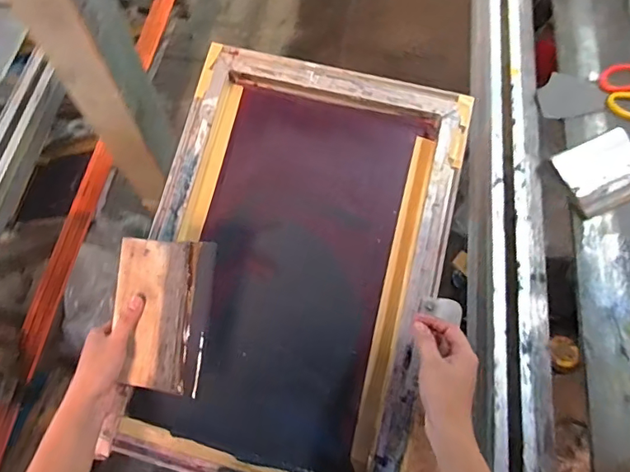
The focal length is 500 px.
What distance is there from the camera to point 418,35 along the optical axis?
1836 mm

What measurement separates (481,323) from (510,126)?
32.9cm

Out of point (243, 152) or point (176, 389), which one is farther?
point (243, 152)

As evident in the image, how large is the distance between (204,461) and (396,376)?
261 mm

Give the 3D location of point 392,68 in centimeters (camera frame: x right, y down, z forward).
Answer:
(28.5, -63.2, 186.4)

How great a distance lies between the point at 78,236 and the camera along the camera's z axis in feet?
3.433

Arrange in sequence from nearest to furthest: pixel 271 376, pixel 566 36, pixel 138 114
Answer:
1. pixel 271 376
2. pixel 138 114
3. pixel 566 36

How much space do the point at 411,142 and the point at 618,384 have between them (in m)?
0.414

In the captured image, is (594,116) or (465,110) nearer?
(465,110)

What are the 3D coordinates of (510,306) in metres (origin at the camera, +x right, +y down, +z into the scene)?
(0.262, 0.093, 0.715)

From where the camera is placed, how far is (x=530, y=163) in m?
0.827

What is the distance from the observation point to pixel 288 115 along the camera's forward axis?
717mm

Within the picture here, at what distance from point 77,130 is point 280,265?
48.85 inches

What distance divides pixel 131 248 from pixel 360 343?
1.064ft

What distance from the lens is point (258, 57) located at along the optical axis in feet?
2.397

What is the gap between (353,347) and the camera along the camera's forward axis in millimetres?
679

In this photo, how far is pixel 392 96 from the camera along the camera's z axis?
0.729 m

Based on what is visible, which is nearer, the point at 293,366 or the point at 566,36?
the point at 293,366

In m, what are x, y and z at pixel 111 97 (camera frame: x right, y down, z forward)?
(-0.338, -0.230, 0.781)

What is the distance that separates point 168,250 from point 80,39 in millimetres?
348

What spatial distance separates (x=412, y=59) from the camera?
5.978 ft

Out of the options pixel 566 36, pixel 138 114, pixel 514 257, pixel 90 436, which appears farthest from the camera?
pixel 566 36

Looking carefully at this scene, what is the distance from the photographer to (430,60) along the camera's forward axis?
1778mm
